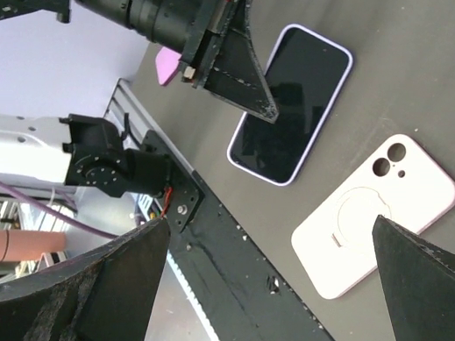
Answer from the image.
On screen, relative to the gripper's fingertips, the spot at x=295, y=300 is lower.
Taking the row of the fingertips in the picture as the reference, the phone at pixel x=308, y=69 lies above it.
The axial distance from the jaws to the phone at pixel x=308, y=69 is 21.7 centimeters.
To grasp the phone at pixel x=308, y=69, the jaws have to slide right.
